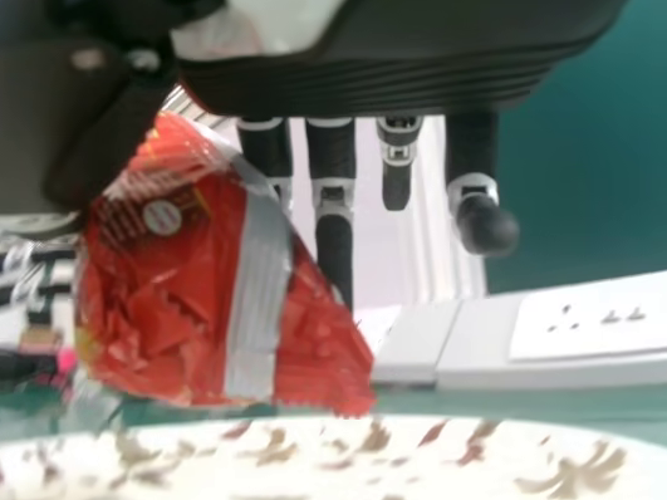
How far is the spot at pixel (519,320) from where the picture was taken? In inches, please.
17.8
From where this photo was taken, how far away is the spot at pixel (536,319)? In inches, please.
17.2
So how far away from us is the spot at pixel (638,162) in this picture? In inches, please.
16.3
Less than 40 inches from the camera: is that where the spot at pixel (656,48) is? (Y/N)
Y.
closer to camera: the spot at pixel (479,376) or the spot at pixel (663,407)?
spot at pixel (663,407)
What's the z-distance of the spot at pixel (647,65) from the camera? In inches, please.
15.7
